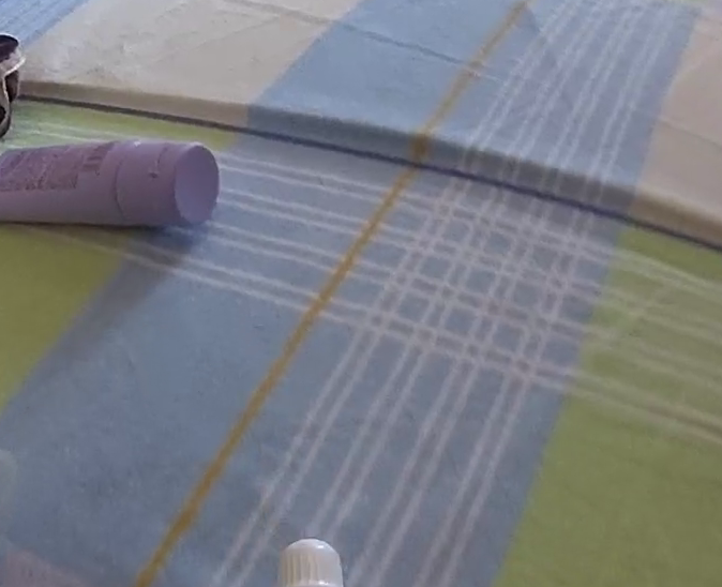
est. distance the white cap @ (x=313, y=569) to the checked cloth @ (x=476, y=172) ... 16.9 centimeters
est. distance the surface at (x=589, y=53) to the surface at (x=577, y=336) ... 15.6 centimeters
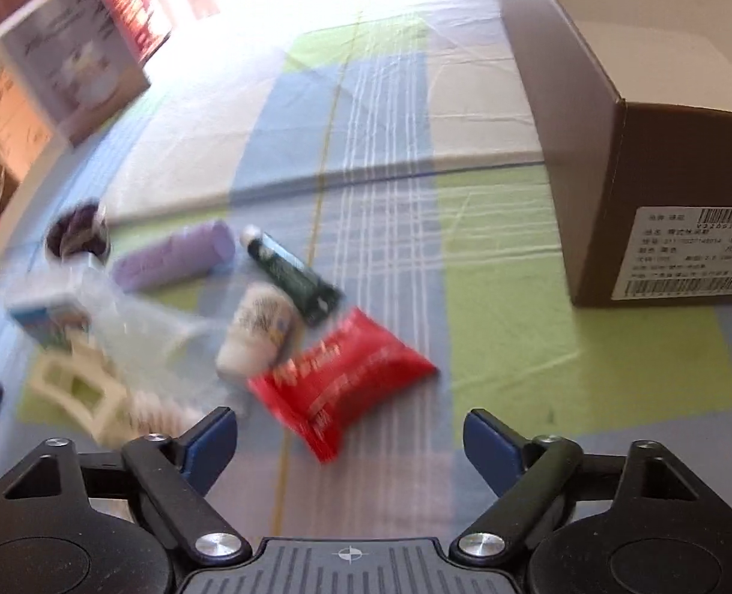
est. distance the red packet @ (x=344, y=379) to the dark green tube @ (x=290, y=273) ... 8.2 centimeters
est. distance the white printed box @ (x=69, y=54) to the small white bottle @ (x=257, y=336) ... 43.9 centimeters
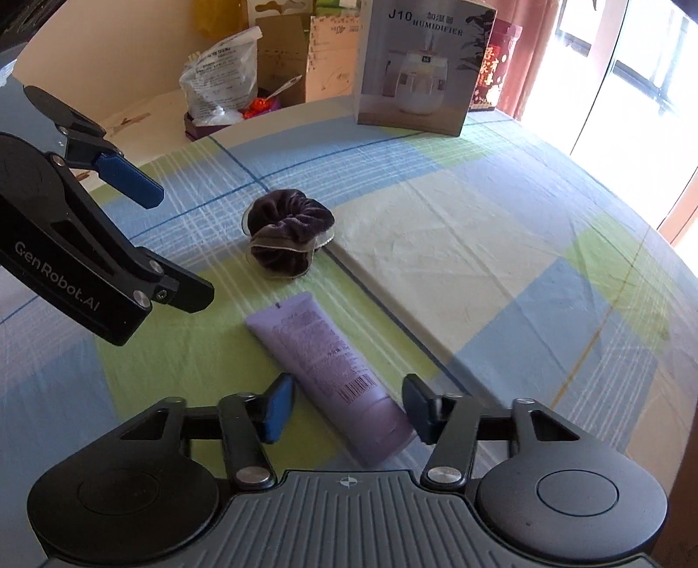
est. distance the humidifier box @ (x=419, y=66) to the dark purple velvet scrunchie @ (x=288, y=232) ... 26.5 centimeters
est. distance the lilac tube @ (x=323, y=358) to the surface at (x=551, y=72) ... 147.7 centimeters
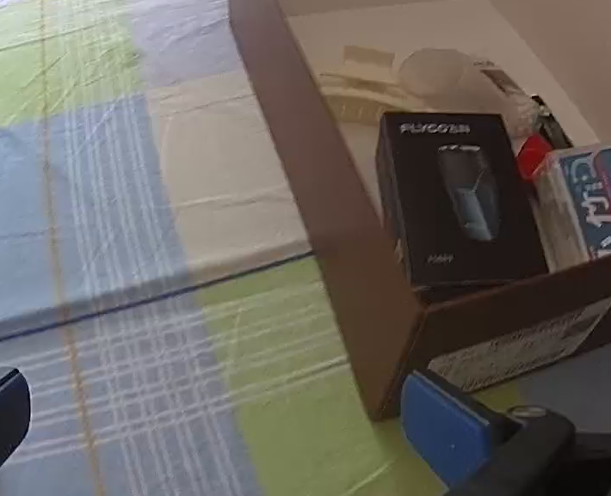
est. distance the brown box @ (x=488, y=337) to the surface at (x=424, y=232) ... 9.0 centimeters
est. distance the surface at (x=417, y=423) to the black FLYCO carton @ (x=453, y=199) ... 24.0 centimeters
